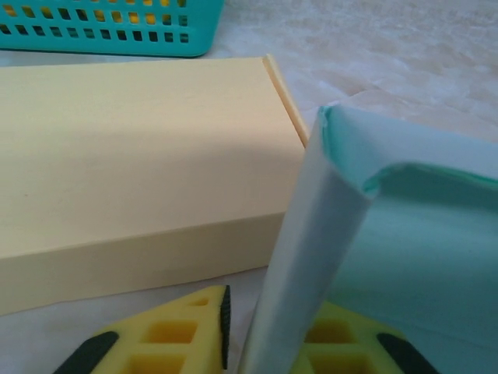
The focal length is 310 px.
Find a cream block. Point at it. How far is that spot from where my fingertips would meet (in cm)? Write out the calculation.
Where the fingertips would meet: at (246, 301), depth: about 9.4 cm
Cream block: at (132, 157), depth: about 11.5 cm
Ahead = object depth - fingertip depth = 11.5 - 9.4 = 2.1 cm
Right of the fingertips: about -4.3 cm
Down from the fingertips: about -4.7 cm
Straight-line distance = sqrt(ahead^2 + right^2 + down^2) = sqrt(2.1^2 + (-4.3)^2 + (-4.7)^2) = 6.7 cm
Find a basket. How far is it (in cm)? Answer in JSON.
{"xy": [109, 28], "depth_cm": 20.3}
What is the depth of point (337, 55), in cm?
26.1
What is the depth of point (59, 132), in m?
0.120
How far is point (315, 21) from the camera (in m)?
0.298
